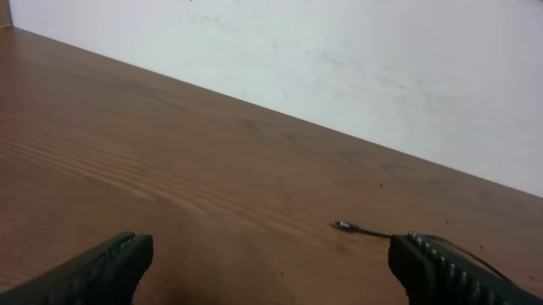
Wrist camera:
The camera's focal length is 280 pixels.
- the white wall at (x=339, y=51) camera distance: 54.0 centimeters.
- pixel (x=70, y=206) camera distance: 27.1 centimeters.
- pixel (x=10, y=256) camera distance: 21.8 centimeters.
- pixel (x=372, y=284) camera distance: 30.2 centimeters.
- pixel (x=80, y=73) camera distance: 49.9 centimeters.
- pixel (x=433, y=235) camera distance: 41.0 centimeters.
